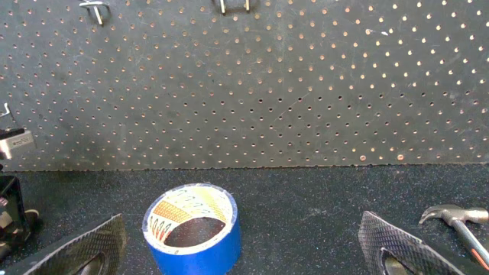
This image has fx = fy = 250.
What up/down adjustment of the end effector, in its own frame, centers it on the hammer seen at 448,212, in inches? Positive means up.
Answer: -4.7
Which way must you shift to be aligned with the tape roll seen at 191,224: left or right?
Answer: left
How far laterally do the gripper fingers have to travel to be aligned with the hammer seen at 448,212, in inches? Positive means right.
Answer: +8.5
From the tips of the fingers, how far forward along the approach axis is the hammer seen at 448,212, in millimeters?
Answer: 127
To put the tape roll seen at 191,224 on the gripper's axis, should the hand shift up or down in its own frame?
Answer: down
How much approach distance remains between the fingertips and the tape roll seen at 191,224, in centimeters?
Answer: 13.6
